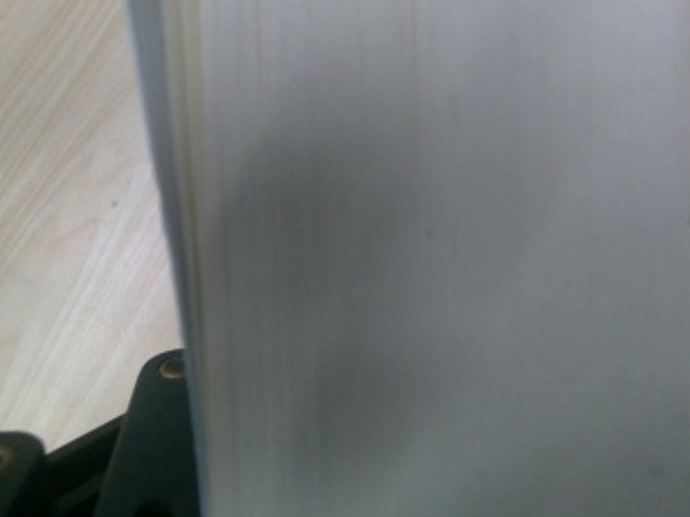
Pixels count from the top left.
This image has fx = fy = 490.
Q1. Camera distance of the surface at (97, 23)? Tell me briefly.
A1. The depth of the surface at (97, 23) is 27.2 centimetres.

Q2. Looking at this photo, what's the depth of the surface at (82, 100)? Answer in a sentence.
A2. The z-distance from the camera to the surface at (82, 100) is 26.9 centimetres.

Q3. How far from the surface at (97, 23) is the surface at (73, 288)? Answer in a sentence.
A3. The distance from the surface at (73, 288) to the surface at (97, 23) is 15.6 centimetres.

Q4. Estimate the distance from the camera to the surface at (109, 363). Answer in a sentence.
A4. The range from the camera to the surface at (109, 363) is 27.1 centimetres.

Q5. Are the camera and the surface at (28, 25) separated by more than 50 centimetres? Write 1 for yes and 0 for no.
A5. 0

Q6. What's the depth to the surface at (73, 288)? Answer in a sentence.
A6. Seen from the camera, the surface at (73, 288) lies at a depth of 26.7 centimetres.

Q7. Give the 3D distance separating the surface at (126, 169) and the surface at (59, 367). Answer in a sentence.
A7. The direct distance between the surface at (126, 169) and the surface at (59, 367) works out to 12.1 centimetres.

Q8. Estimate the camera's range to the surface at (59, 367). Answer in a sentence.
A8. The distance between the lens and the surface at (59, 367) is 26.6 centimetres.

